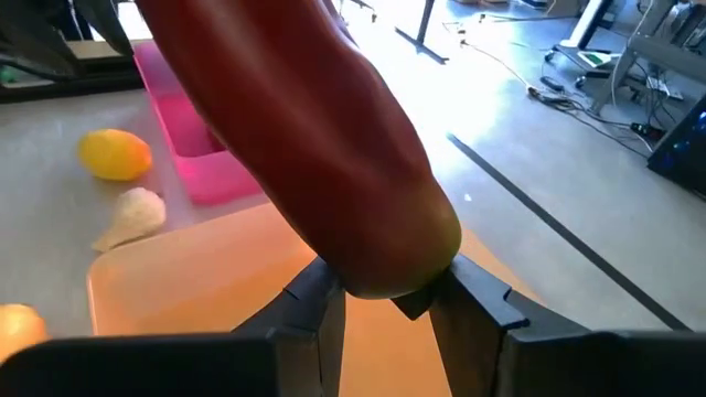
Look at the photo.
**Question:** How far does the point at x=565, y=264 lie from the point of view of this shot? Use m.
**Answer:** Approx. 1.521 metres.

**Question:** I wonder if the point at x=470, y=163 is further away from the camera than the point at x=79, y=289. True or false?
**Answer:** True.

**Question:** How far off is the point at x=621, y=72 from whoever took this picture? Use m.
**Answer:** Approx. 2.491 metres.

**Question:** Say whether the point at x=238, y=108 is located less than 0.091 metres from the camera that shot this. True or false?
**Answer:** True.

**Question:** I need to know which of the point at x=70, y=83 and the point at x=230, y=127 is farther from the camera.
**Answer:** The point at x=70, y=83.

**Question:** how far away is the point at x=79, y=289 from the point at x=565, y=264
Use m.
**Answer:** Approx. 1.673 metres.

